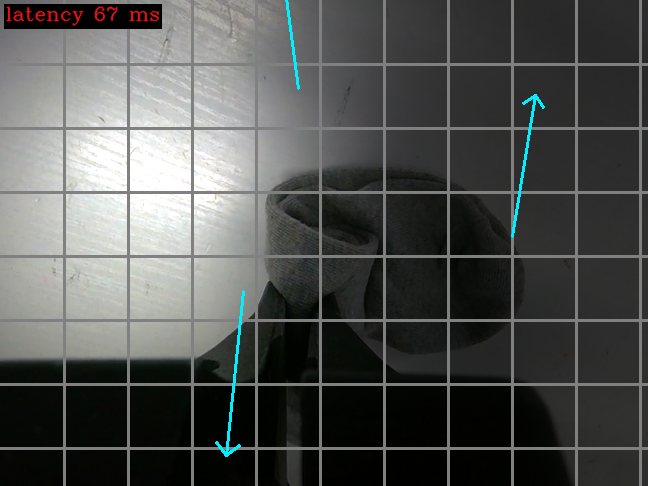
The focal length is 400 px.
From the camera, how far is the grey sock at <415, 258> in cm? 16.6 centimeters.
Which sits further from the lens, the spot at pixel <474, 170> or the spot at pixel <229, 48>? The spot at pixel <474, 170>.
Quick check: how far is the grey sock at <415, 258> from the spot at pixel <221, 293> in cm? 8.6 centimeters.
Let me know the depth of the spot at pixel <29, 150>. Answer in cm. 14.5 centimeters.
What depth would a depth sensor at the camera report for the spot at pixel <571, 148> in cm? 15.8 centimeters.
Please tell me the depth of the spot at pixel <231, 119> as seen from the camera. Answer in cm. 14.5 centimeters.
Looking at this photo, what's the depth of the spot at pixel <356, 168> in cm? 15.6 centimeters.
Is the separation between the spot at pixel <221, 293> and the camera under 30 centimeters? Yes.
